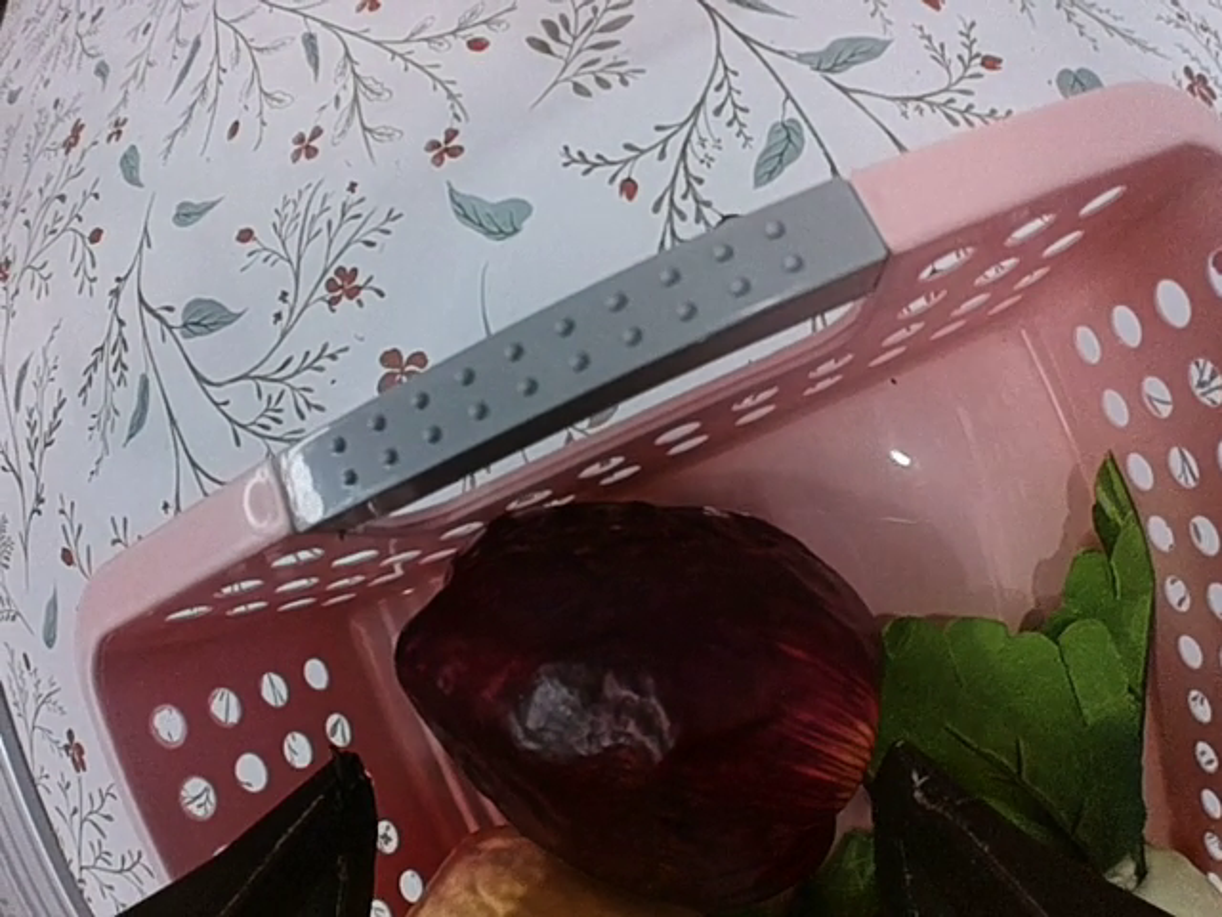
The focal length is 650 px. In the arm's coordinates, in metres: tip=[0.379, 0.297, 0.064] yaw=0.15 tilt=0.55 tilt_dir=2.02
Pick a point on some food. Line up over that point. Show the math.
Food: pixel (646, 679)
Going straight down, the gripper lands at: (622, 786)
Error right in the image ≈ 0.006 m
Error up in the image ≈ 0.020 m
Image right, in the arm's axes = (cos(yaw), sin(yaw)) = (cos(0.15), sin(0.15)) = (0.989, 0.149)
Image up, in the arm's axes = (-sin(yaw), cos(yaw)) = (-0.149, 0.989)
Move = error right · image right + error up · image up = 0.006 · (0.989, 0.149) + 0.020 · (-0.149, 0.989) = (0.003, 0.021) m
New position = tip + move = (0.379, 0.297) + (0.003, 0.021) = (0.382, 0.318) m
Distance to move = √(0.003² + 0.021²) = 0.021 m
Lined up already (within 0.02 m)? 0.021 ≥ 0.02, so no
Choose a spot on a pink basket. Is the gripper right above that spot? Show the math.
Pink basket: pixel (1028, 333)
Going straight down, the gripper lands at: (622, 786)
Error right in the image ≈ 0.093 m
Error up in the image ≈ 0.081 m
Image right, in the arm's axes = (cos(yaw), sin(yaw)) = (cos(0.15), sin(0.15)) = (0.989, 0.149)
Image up, in the arm's axes = (-sin(yaw), cos(yaw)) = (-0.149, 0.989)
Move = error right · image right + error up · image up = 0.093 · (0.989, 0.149) + 0.081 · (-0.149, 0.989) = (0.080, 0.094) m
New position = tip + move = (0.379, 0.297) + (0.080, 0.094) = (0.459, 0.391) m
Distance to move = √(0.080² + 0.094²) = 0.123 m
Lined up (within 0.02 m)? 0.123 ≥ 0.02, so no
